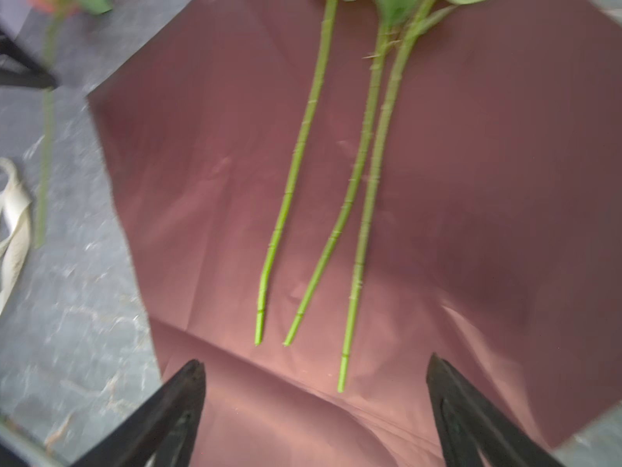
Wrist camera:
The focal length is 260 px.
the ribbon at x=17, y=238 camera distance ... 34.0 centimeters
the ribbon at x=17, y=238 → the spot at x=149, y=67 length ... 26.7 centimeters
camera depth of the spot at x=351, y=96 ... 27.6 centimeters
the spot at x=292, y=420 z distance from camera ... 23.5 centimeters
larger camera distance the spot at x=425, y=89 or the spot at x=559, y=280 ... the spot at x=425, y=89
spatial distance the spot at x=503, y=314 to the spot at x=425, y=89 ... 20.8 centimeters
